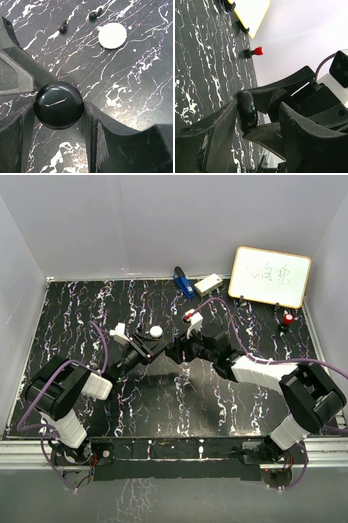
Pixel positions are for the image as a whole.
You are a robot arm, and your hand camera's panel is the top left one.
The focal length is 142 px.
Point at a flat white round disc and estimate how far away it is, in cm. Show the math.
Location: (112, 35)
Endpoints: (98, 36), (126, 35)
Apparent span = √((126 − 98)² + (36 − 35)²) = 28 px
Real span ≈ 5.0 cm
Distance = focal length × real span ÷ apparent span = 142 × 5.0 ÷ 28 = 25.4 cm
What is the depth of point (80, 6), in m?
0.317
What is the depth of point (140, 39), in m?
0.254
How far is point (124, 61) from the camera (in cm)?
25.2
